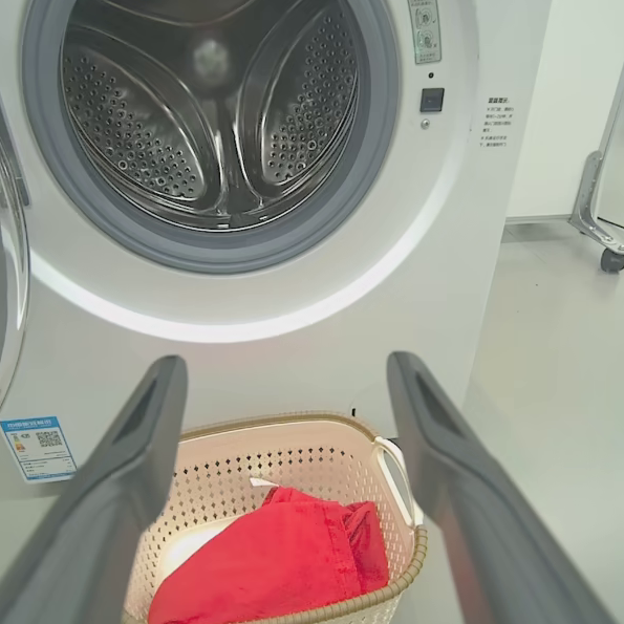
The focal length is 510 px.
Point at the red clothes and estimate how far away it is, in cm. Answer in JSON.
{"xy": [279, 566], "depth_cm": 44.8}
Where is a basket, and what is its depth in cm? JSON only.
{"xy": [404, 566], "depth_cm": 42.7}
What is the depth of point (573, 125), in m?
1.081
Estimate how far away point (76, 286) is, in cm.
49.5
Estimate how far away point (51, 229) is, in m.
0.467
